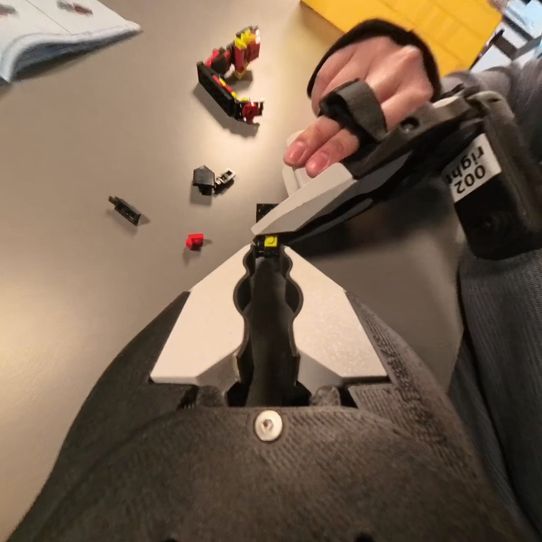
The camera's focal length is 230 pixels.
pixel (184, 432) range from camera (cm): 4.9
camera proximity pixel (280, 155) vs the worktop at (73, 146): worktop at (73, 146)
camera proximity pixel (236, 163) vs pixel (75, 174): pixel (75, 174)
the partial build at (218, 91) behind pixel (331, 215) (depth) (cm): 4.2
